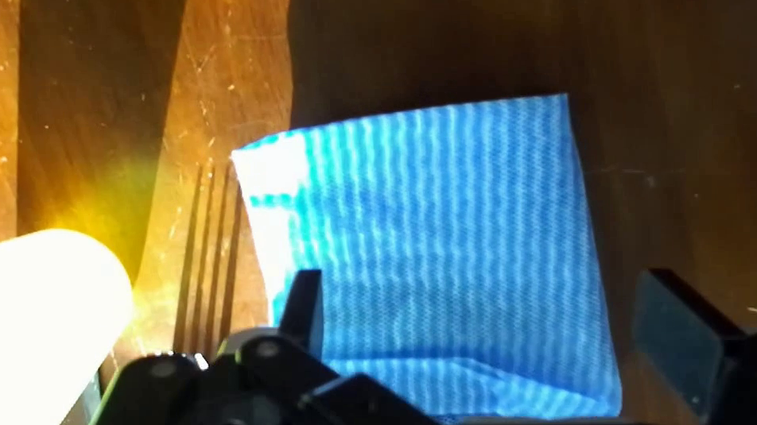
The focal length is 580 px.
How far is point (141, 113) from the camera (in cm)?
24.2
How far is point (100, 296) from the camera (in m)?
0.241
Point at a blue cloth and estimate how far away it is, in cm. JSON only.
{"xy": [448, 235], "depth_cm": 23.8}
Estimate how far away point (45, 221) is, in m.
0.258
